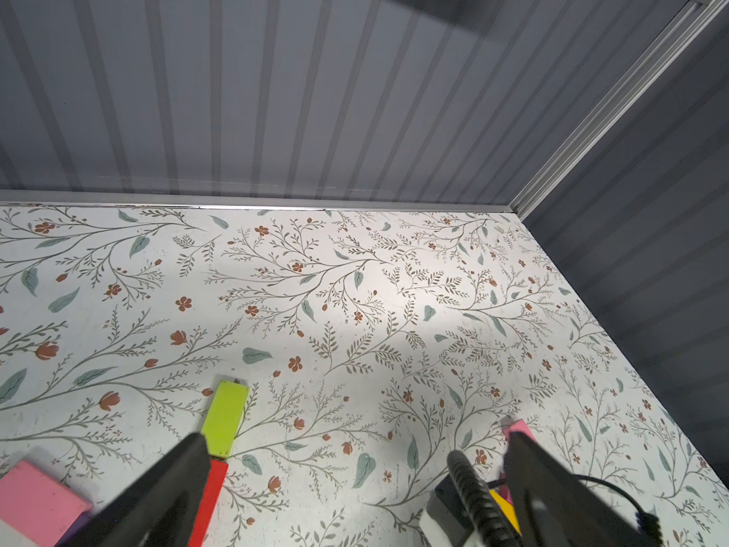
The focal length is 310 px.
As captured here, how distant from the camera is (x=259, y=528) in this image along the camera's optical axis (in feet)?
0.844

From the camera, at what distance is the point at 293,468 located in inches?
11.45

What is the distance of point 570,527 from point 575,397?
512 mm

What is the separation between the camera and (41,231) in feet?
1.074

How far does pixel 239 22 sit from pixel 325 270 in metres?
0.287

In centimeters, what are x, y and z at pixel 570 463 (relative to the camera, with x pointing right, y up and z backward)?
(26.8, -23.2, -40.9)

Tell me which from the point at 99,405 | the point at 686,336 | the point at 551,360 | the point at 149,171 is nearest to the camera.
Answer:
the point at 99,405

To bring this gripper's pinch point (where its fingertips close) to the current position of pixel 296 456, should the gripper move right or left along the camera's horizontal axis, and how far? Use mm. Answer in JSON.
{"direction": "left", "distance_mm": 64}

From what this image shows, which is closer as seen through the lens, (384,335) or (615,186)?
(384,335)

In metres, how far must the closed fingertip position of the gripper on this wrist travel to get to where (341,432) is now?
0.255

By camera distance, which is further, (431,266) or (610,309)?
(610,309)

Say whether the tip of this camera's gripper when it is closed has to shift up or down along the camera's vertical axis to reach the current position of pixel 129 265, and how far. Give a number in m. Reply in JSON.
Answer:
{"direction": "up", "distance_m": 0.060}

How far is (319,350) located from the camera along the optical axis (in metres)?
0.369

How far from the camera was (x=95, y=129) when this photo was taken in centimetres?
34.9

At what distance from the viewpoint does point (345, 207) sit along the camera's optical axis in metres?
0.541

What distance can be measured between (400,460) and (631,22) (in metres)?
0.703

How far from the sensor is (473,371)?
437mm

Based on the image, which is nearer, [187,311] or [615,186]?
[187,311]

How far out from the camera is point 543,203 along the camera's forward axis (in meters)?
0.758

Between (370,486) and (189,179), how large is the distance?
0.441 m

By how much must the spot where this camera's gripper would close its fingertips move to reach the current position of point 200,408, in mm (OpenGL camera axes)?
(-155, -72, -195)

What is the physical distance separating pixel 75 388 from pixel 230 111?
1.077ft

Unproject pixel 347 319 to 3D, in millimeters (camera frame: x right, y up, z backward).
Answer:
(-24, -57, -409)

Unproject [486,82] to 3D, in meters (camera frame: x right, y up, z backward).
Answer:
(0.192, 0.284, -0.492)

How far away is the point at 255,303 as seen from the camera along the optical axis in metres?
0.374

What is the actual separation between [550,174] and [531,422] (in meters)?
0.544

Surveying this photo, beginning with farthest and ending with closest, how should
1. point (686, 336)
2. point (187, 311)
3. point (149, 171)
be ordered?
point (686, 336)
point (149, 171)
point (187, 311)
